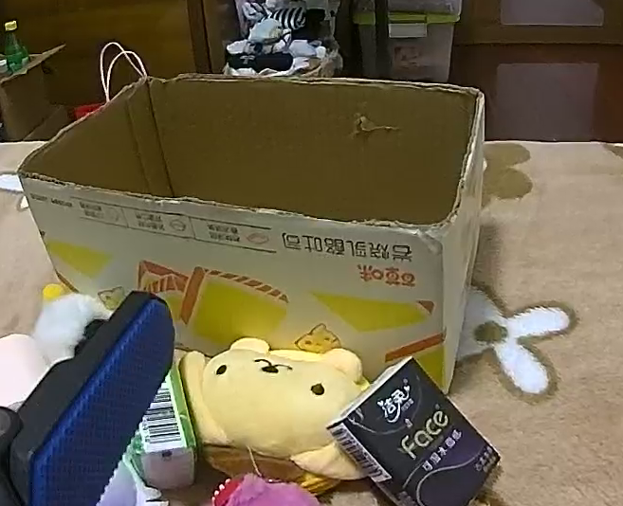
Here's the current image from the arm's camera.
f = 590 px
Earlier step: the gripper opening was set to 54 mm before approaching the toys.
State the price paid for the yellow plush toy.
Can't tell from the photo.
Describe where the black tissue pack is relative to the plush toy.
The black tissue pack is next to the yellow plush toy.
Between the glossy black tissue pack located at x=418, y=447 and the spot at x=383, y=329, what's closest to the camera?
The glossy black tissue pack located at x=418, y=447.
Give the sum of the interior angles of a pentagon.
The interior angles of a pentagon add up to 540 degrees.
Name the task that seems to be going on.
Packing items into a cardboard box.
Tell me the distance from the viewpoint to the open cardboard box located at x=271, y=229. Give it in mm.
252 millimeters.
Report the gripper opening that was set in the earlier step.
The gripper opening was set to 54 mm.
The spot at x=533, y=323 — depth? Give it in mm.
318 millimeters.
